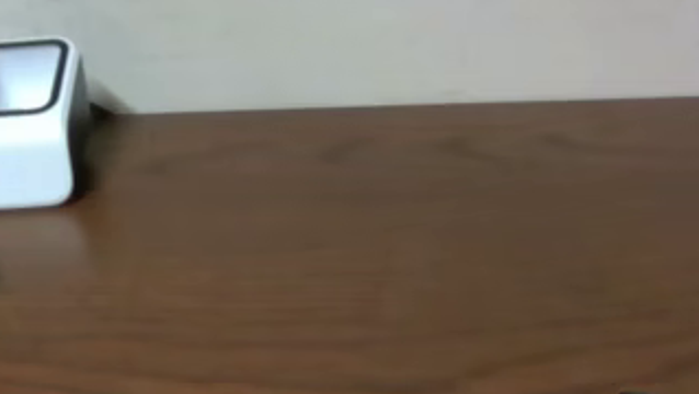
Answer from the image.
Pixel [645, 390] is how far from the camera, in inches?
13.2 in or so.
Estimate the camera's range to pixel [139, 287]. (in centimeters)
Around 39.3 cm.
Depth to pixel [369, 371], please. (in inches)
It's 13.5 in away.
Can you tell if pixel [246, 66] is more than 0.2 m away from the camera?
yes
